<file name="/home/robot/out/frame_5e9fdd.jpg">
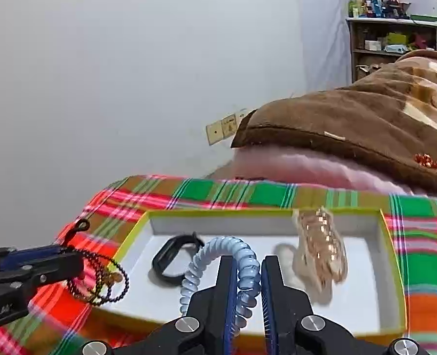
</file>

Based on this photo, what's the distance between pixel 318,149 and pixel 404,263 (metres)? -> 0.28
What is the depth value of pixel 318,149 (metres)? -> 0.50
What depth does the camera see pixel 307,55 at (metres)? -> 1.69
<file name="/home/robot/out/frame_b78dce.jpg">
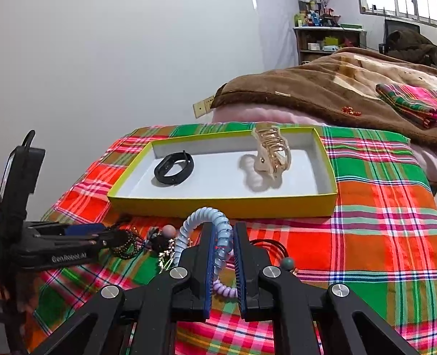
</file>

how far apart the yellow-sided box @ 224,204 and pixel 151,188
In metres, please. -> 0.14
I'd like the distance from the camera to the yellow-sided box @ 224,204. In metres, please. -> 0.23
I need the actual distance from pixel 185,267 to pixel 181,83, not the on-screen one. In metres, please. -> 1.24
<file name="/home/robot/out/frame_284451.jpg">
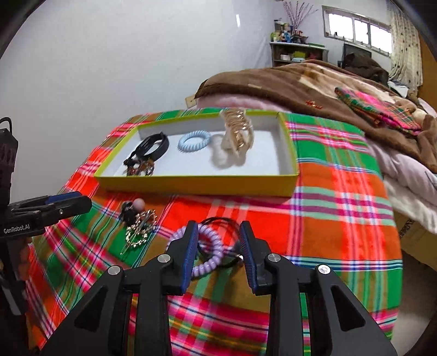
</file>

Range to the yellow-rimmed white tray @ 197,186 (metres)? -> 0.18
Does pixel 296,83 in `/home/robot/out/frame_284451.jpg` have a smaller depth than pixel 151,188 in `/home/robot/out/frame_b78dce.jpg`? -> No.
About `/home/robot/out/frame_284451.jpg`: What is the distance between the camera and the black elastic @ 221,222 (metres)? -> 0.16
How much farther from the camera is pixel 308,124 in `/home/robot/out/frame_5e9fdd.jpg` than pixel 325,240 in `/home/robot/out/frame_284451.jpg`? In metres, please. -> 0.41
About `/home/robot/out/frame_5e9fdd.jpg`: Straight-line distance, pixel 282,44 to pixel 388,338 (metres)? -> 1.59
